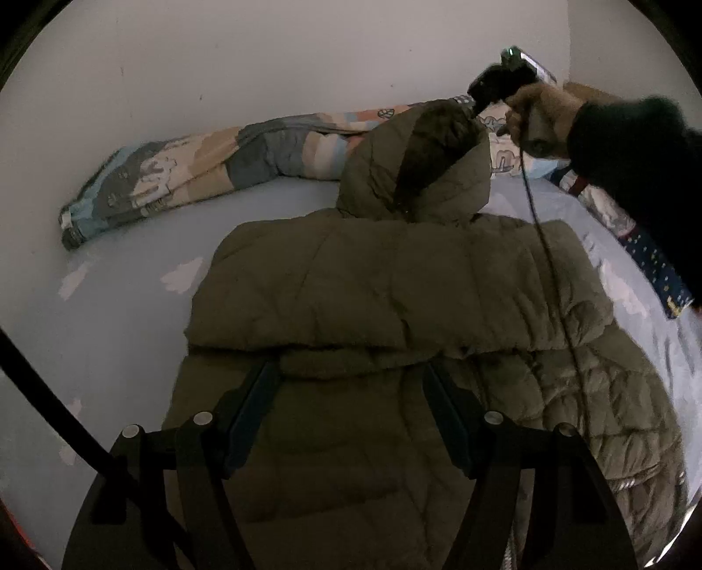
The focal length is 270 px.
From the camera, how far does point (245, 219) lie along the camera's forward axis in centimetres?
47.2

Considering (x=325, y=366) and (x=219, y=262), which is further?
(x=219, y=262)

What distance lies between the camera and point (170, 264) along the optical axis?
384 millimetres

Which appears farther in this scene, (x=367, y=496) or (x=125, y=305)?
(x=125, y=305)

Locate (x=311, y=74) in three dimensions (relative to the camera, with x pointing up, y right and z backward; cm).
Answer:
(78.8, -13.2, -73.2)

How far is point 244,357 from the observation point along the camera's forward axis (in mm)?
212

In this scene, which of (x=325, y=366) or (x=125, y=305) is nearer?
(x=325, y=366)

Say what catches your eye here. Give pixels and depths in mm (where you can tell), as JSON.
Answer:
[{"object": "hood", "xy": [421, 167], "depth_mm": 443}, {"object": "dark sleeve", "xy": [636, 162]}, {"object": "olive puffer jacket", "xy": [395, 298], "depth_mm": 201}, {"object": "pale blue bedsheet", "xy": [123, 316], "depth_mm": 303}, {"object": "white wall", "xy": [263, 57]}]

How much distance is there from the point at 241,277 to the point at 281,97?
0.904 meters

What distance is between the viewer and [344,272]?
0.730 ft

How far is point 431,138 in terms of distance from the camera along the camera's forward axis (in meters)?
0.433

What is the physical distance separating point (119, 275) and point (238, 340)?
1.291 ft

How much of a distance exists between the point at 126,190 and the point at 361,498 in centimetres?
79.4

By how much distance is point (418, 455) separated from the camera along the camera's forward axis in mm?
153

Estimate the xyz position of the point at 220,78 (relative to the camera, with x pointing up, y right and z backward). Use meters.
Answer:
(0.798, -0.476, -0.681)

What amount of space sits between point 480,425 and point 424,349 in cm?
12.9

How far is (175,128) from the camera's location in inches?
30.46

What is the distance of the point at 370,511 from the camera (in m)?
0.127
